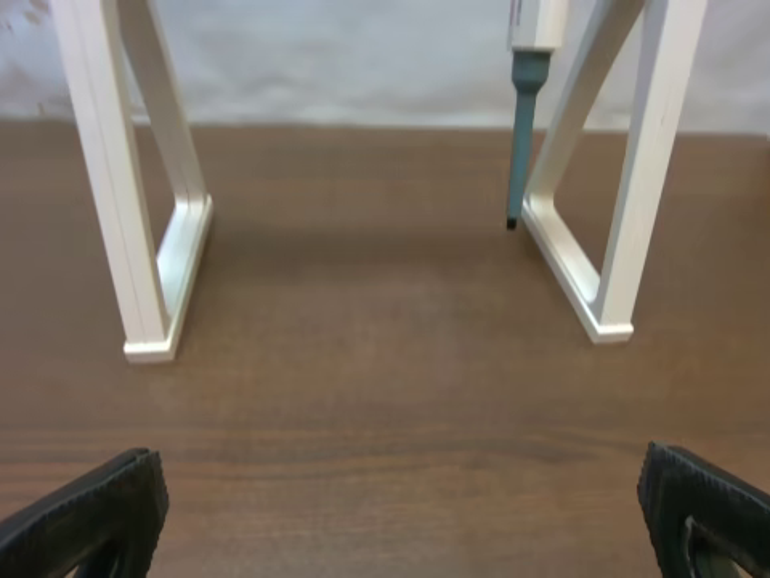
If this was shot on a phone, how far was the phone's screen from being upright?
41°

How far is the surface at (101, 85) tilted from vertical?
13°

